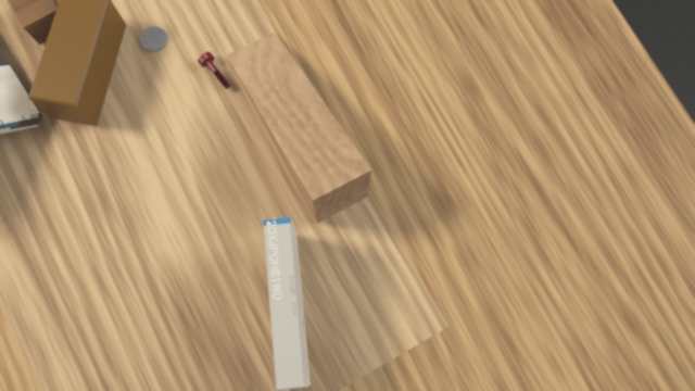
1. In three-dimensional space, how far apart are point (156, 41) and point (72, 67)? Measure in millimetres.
72 mm.
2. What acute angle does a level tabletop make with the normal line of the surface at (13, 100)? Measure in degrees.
48 deg.
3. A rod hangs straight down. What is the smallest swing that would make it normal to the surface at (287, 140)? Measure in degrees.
25 deg.
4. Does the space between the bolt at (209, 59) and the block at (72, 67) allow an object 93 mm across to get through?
No.
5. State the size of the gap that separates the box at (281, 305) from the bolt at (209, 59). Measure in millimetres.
116 mm.
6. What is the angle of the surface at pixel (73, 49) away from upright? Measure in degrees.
90 deg.
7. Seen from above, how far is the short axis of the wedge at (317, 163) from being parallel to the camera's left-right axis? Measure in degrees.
29 deg.
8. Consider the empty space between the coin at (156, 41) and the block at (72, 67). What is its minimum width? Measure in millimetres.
13 mm.
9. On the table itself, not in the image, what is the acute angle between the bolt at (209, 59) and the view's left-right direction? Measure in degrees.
52 deg.
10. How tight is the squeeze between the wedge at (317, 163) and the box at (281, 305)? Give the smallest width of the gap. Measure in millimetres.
16 mm.
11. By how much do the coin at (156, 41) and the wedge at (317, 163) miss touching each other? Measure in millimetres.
46 mm.
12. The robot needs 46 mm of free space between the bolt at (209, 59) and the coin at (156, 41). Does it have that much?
No.
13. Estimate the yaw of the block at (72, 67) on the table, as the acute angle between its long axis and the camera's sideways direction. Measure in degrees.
79 deg.
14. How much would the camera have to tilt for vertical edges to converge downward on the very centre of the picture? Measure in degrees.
14 deg.
